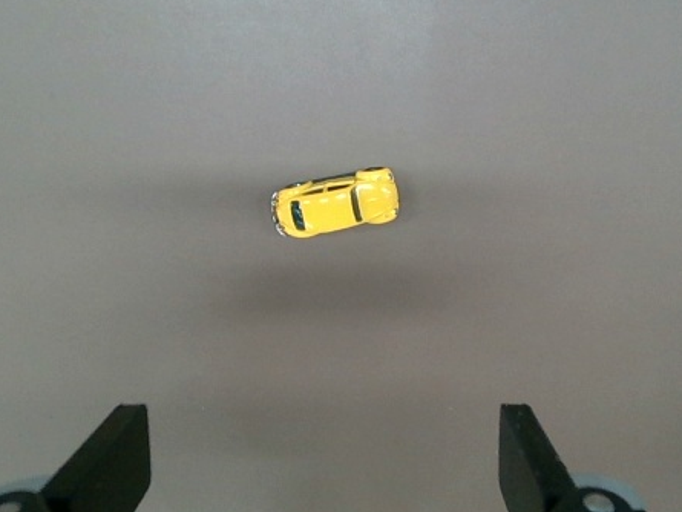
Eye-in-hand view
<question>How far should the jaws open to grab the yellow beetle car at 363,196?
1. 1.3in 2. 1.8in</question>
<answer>2</answer>
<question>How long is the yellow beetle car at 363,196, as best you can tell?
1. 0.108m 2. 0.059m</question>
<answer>1</answer>
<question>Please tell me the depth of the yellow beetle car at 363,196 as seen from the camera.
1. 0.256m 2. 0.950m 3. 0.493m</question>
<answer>3</answer>
